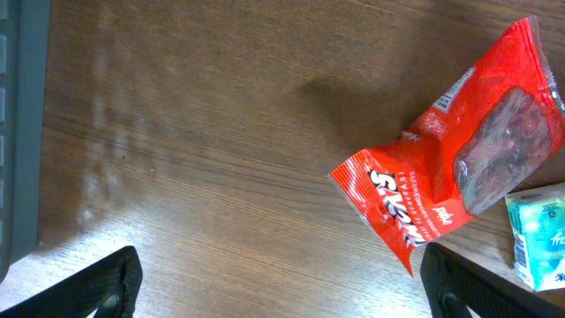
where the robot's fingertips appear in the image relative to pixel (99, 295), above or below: above
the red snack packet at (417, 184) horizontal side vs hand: right
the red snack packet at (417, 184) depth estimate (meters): 0.181
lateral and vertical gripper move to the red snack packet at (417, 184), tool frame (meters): right: 0.085, down: 0.021
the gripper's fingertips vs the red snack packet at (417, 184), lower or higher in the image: lower
